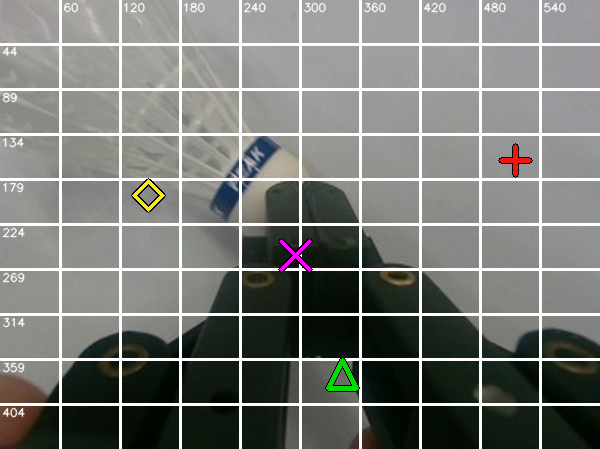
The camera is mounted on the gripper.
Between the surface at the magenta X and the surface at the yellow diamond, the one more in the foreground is the surface at the magenta X.
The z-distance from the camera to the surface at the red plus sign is six inches.
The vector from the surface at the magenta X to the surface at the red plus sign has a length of four inches.
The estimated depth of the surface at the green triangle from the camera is four inches.
